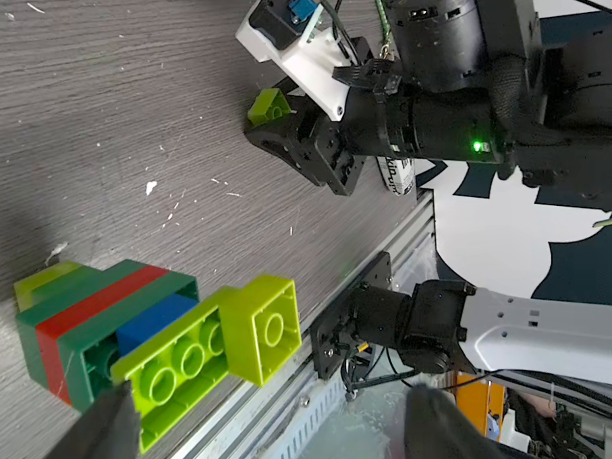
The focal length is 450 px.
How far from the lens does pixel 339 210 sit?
1.820 feet

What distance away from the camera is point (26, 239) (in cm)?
24.3

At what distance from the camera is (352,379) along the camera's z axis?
60.4 cm

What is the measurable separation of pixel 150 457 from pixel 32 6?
30.0 cm

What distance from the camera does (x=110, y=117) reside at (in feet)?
0.906

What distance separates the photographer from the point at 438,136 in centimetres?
28.7

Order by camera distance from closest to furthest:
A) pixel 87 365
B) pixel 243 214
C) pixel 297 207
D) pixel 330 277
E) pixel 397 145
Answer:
pixel 87 365
pixel 397 145
pixel 243 214
pixel 297 207
pixel 330 277

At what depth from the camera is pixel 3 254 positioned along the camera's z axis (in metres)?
0.234

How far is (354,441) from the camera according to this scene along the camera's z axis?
25.21 inches

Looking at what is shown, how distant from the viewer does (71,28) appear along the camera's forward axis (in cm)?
24.5

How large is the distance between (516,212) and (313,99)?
55.8 centimetres

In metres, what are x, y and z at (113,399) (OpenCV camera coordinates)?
(-0.039, 0.032, 0.094)

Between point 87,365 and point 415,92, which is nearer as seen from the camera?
point 87,365

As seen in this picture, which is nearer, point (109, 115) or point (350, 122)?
point (109, 115)

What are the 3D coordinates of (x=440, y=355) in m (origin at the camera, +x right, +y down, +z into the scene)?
(0.137, 0.118, 0.509)

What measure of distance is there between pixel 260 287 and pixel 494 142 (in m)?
0.160

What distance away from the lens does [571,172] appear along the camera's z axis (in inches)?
9.59

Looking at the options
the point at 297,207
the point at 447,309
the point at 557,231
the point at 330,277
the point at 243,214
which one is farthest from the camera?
the point at 557,231

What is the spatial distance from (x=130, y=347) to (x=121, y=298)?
1.24 inches

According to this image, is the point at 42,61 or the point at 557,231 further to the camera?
the point at 557,231

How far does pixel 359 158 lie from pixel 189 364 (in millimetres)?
216

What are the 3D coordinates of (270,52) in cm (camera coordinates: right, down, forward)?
(-2.4, -11.0, 28.6)

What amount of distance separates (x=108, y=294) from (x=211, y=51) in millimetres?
207
